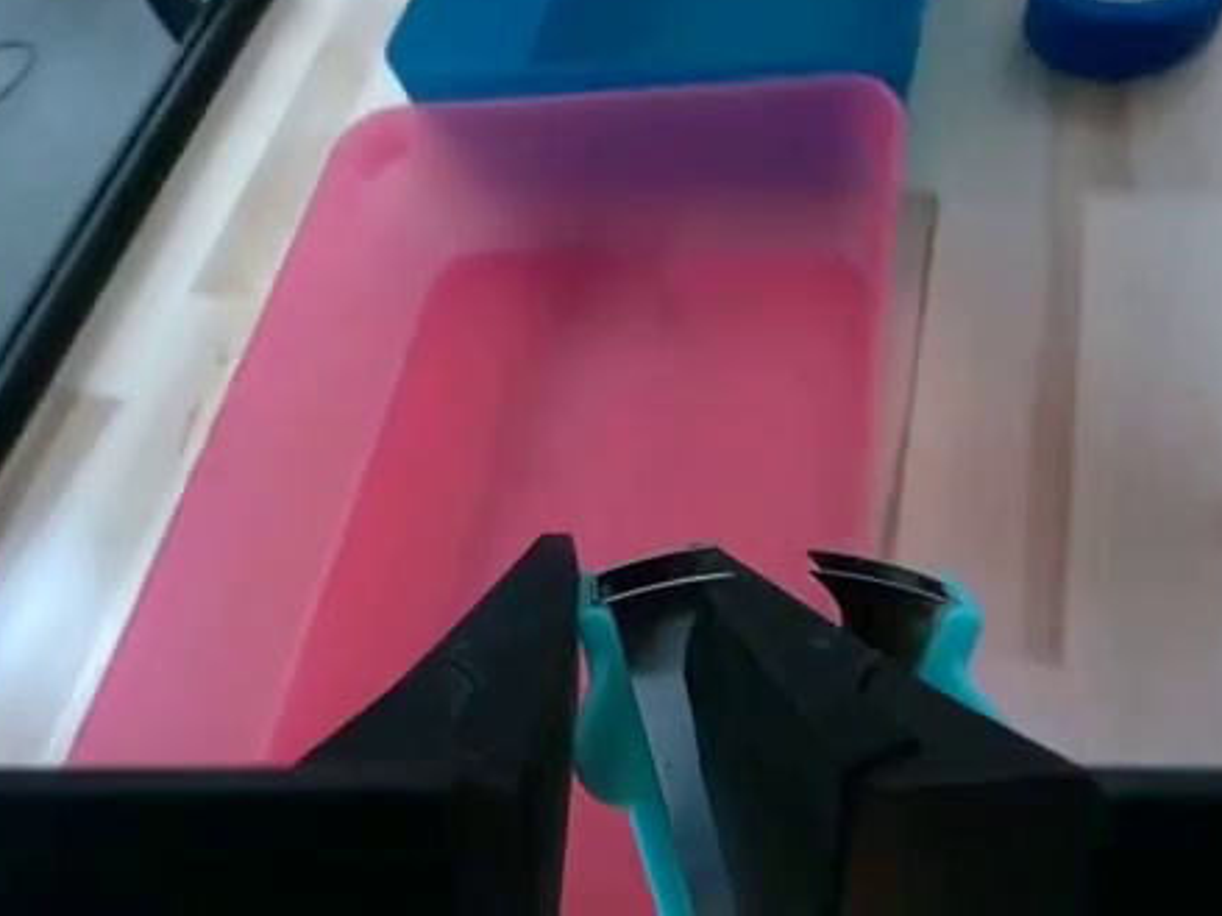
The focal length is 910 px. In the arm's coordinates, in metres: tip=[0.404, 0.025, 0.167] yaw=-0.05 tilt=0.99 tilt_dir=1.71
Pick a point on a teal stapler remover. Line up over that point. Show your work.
Teal stapler remover: at (658, 708)
Going straight down, the gripper lands at: (631, 581)
Error right in the image ≈ 0.003 m
Error up in the image ≈ -0.016 m
Image right, in the arm's axes = (cos(yaw), sin(yaw)) = (cos(-0.05), sin(-0.05)) = (0.999, -0.050)
Image up, in the arm's axes = (-sin(yaw), cos(yaw)) = (0.050, 0.999)
Move = error right * image right + error up * image up = 0.003 * (0.999, -0.050) + (-0.016) * (0.050, 0.999) = (0.002, -0.016) m
Target = tip + move = (0.404, 0.025) + (0.002, -0.016) = (0.406, 0.009) m
Distance to move = sqrt(0.002^2 + (-0.016)^2) = 0.016 m
Already lined up (within 0.02 m)? 0.016 < 0.02, so yes
